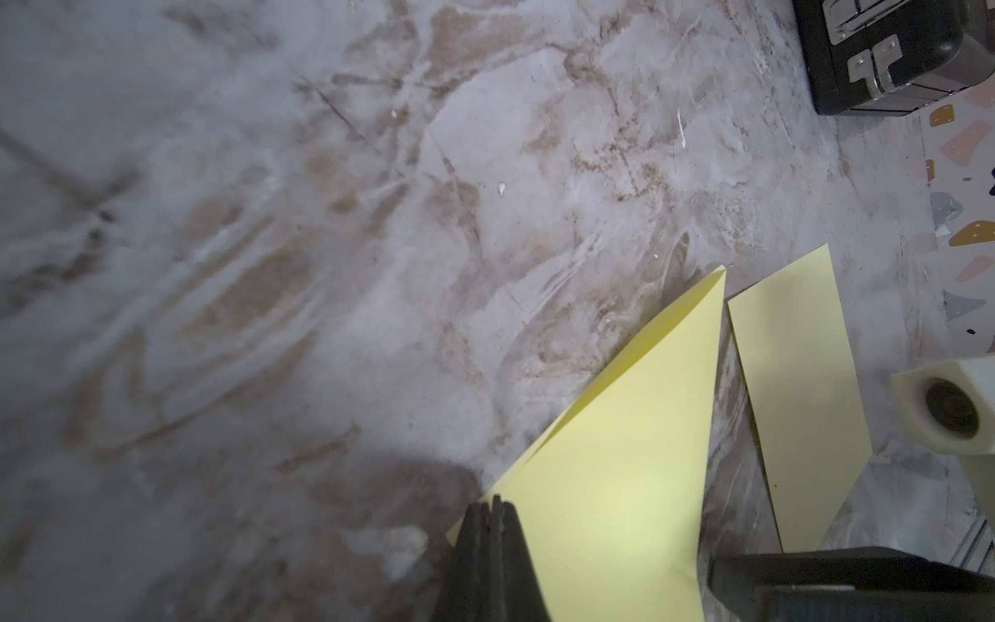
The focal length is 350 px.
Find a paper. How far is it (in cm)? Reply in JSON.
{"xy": [789, 329], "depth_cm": 17.8}
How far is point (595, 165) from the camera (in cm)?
11.9
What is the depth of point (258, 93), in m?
0.072
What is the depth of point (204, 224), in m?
0.067
